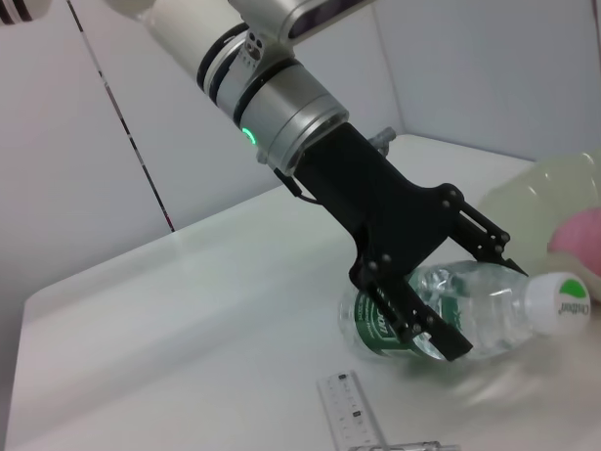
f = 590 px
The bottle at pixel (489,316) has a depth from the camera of 331 millimeters.
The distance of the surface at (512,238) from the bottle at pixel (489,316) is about 172 millimeters.
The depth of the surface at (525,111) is 654 millimeters.
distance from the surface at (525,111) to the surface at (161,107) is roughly 463 millimeters
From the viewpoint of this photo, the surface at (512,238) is 484 millimeters away.
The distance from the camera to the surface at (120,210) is 831 millimeters.
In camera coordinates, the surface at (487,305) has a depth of 332 millimeters.
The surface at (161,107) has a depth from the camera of 808 millimeters.
